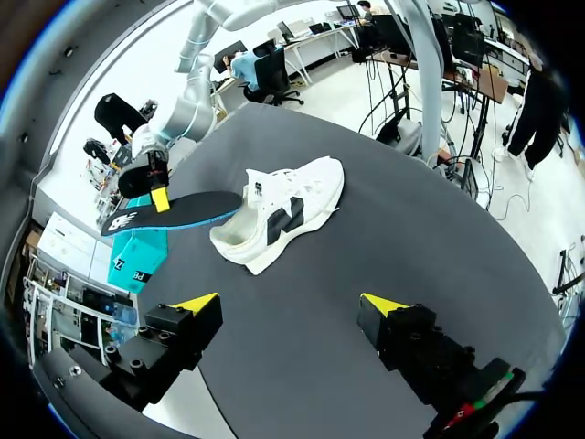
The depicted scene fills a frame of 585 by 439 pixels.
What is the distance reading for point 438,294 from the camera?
0.216 metres

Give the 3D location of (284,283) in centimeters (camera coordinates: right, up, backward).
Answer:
(-1.1, -10.8, -34.4)

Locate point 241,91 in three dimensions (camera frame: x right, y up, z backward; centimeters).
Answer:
(-77.9, 210.5, -247.9)

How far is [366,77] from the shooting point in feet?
6.645

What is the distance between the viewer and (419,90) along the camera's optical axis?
5.179 ft

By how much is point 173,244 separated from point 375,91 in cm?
251.0

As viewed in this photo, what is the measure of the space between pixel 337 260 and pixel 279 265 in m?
0.114

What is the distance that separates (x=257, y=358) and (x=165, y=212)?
0.299 metres

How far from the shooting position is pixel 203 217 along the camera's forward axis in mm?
257

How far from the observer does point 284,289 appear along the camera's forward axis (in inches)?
13.29

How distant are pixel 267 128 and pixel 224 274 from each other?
53.9 cm

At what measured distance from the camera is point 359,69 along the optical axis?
7.331 feet

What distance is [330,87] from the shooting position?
2.205m

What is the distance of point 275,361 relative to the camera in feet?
0.904

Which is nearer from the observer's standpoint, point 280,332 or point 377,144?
point 280,332

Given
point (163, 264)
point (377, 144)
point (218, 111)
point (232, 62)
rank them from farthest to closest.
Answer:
point (218, 111), point (232, 62), point (163, 264), point (377, 144)

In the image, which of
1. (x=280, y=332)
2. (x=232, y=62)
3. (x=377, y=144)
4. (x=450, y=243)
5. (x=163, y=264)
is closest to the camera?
(x=450, y=243)

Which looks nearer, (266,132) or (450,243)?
(450,243)

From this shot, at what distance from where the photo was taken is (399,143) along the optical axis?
0.885 m

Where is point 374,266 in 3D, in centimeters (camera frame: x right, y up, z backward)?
(13.5, -6.8, -28.6)

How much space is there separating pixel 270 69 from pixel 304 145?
6.615 feet

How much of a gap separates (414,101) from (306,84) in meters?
1.797

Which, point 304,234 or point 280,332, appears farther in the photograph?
point 304,234
